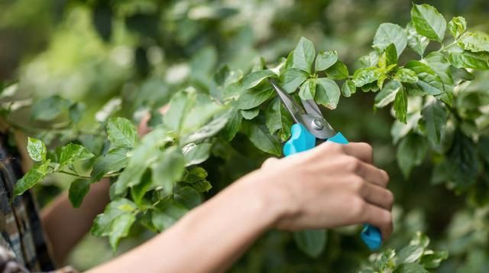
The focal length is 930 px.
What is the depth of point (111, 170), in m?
0.823
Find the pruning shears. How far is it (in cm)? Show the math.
Location: (313, 135)
Opposite edges: (272, 79), (379, 247)
Span in the image = sqrt((379 - 272)**2 + (247 - 79)**2) = 199 px
Real span ~ 17.4 cm
Depth = focal length * real span / span in the image = 930 * 17.4 / 199 = 81.3 cm
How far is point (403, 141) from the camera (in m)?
1.039
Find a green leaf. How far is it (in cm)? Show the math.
Location: (168, 169)
Opposite edges: (161, 187), (176, 147)
Span in the image = sqrt((176 - 161)**2 + (187 - 147)**2) = 43 px
Real span ~ 3.4 cm
Depth = focal length * real span / span in the image = 930 * 3.4 / 43 = 73.5 cm
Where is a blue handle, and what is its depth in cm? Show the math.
Location: (309, 143)
Opposite edges: (294, 125), (380, 245)
Span in the image = sqrt((380 - 294)**2 + (245 - 125)**2) = 148 px
Real span ~ 12.7 cm
Depth = focal length * real span / span in the image = 930 * 12.7 / 148 = 79.8 cm
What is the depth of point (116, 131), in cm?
82.6
